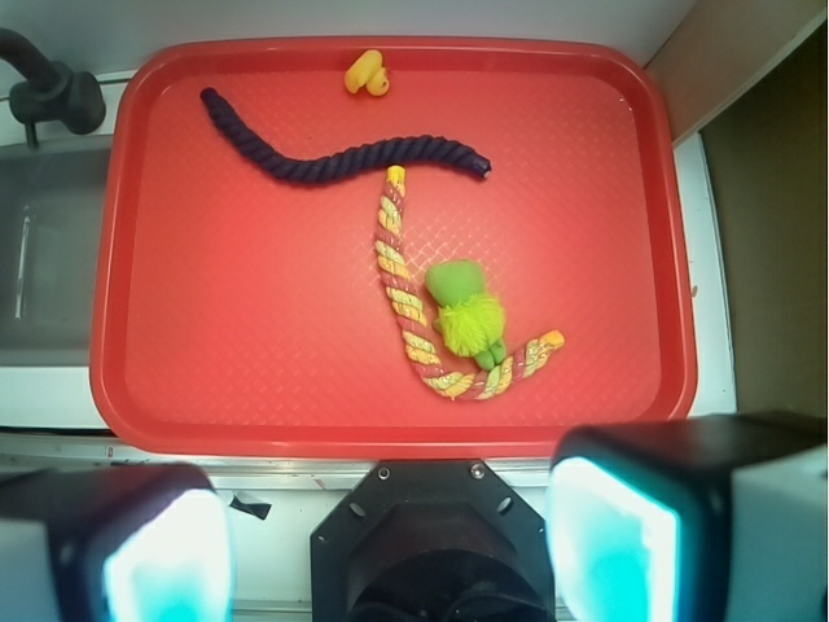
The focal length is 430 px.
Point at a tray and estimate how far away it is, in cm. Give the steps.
Pixel: (235, 325)
Edges: (100, 248), (684, 248)
Span in the image = 684 - 100 = 584 px
Actual span: about 41.0 cm
Distance from the camera = focal length * actual span / span in the image = 430 * 41.0 / 584 = 30.2 cm
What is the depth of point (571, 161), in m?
0.32
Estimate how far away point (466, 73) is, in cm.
32.5
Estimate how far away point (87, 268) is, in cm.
30.2
